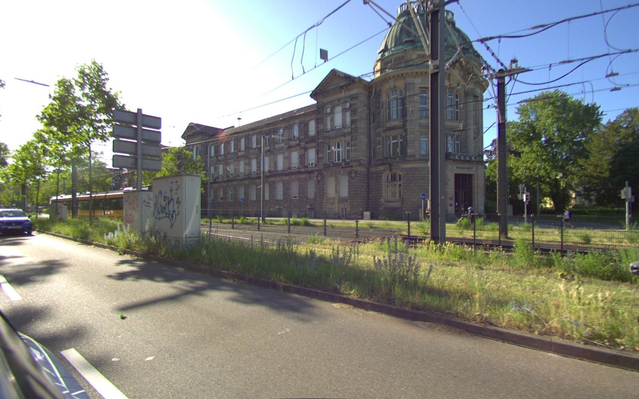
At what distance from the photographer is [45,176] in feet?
102

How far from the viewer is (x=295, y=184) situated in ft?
169

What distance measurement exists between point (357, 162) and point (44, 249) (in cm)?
3463

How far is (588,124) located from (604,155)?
10.9m

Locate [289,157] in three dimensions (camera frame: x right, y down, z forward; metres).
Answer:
(-3.93, -6.31, 51.99)

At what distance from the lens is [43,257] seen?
9.43 metres

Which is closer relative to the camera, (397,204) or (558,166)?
(397,204)

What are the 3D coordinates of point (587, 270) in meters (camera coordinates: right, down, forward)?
(5.21, 1.34, 6.35)

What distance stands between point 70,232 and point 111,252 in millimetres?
7586

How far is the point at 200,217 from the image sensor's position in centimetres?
916

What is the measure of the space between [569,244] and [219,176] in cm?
6114

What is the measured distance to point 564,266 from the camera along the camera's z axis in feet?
22.0

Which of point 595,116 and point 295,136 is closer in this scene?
point 295,136

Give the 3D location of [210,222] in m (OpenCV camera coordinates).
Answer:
(-2.81, 0.63, 8.94)

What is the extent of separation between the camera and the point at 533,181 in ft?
228

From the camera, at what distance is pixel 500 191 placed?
1472cm

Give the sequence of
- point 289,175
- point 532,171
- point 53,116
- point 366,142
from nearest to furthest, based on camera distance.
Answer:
point 53,116, point 366,142, point 289,175, point 532,171

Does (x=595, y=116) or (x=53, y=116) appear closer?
(x=53, y=116)

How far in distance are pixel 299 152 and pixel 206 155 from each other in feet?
90.6

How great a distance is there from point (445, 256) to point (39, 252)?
1245 cm

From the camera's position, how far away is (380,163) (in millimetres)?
41228

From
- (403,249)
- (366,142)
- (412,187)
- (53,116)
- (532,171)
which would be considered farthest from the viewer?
(532,171)

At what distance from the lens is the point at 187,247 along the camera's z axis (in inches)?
335
